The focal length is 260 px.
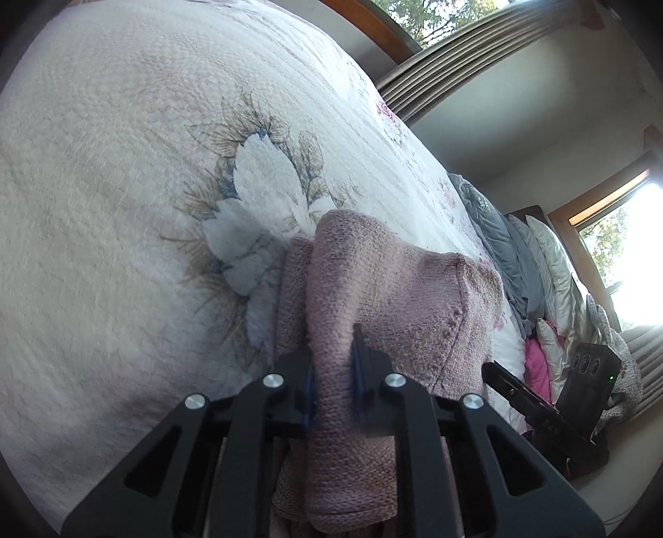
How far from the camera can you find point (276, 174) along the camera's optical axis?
0.155 metres

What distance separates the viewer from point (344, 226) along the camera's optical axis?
13.3 centimetres

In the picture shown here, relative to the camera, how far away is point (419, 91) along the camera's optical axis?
1169mm

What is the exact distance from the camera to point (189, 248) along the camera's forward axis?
0.320 feet

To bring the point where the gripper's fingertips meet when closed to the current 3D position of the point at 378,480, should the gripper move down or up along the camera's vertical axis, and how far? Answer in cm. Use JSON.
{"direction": "down", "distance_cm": 5.0}

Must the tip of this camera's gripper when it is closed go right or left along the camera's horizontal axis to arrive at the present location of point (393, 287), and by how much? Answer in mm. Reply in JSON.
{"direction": "right", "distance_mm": 34}

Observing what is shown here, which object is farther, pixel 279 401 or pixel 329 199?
pixel 329 199

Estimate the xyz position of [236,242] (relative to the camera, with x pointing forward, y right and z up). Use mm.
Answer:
(118, -47, 14)

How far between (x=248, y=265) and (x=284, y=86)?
0.204 meters

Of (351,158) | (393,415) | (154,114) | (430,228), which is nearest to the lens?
(393,415)

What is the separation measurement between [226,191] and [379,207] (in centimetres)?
18.2

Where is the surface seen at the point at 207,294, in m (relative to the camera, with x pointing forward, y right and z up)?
(0.099, -0.054, -0.010)

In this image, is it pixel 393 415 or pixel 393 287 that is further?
pixel 393 287

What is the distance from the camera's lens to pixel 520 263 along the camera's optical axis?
962mm

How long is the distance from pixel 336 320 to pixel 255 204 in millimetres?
78

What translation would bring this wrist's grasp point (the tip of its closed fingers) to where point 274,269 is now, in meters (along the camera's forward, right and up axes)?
(0.001, -0.031, 0.036)

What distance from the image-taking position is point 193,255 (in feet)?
0.322

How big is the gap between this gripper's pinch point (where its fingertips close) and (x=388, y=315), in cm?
3.2

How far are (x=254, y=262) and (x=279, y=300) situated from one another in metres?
0.023

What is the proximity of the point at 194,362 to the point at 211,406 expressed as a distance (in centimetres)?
2.5

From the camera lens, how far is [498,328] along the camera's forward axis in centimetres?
54.8

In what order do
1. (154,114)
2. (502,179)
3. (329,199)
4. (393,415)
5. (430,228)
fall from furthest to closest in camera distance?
1. (502,179)
2. (430,228)
3. (329,199)
4. (154,114)
5. (393,415)

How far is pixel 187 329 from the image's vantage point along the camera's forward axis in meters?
0.087

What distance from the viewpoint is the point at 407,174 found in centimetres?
44.9

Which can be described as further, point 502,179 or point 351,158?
point 502,179

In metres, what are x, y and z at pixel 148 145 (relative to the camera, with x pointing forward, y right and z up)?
(0.089, -0.091, 0.062)
